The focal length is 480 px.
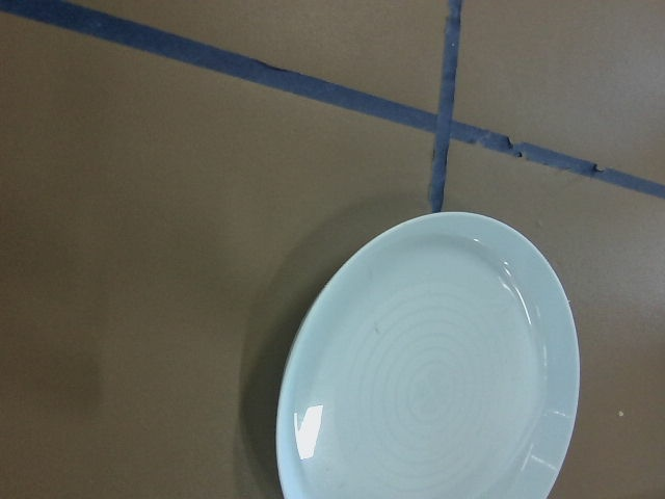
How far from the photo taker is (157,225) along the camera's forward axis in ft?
0.693

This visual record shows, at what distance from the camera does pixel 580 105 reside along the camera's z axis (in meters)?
0.342

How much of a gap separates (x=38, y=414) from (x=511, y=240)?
24.9 centimetres

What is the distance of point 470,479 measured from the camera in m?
0.288

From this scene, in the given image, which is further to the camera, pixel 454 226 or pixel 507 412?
pixel 507 412

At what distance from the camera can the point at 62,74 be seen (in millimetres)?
193

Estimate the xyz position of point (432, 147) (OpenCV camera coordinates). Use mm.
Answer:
(59, -61, 282)

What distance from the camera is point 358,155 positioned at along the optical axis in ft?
0.850

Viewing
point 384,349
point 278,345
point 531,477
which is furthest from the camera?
point 531,477

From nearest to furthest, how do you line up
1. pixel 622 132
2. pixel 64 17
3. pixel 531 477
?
pixel 64 17, pixel 531 477, pixel 622 132

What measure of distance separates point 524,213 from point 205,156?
211mm

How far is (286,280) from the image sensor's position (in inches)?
9.47

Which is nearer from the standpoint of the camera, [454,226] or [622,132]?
[454,226]

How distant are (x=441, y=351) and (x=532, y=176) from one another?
0.448 feet

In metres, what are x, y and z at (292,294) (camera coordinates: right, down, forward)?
(-0.020, 0.022, 0.241)

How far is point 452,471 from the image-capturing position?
282 mm

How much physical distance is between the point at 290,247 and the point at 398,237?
2.22 inches

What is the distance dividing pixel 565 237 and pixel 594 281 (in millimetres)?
49

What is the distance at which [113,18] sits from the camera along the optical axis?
20.0cm

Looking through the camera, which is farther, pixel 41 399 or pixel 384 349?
pixel 384 349

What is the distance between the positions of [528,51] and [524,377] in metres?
0.212

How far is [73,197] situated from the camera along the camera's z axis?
7.71 inches

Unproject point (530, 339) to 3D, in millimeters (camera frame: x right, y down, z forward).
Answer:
(126, 56, 308)
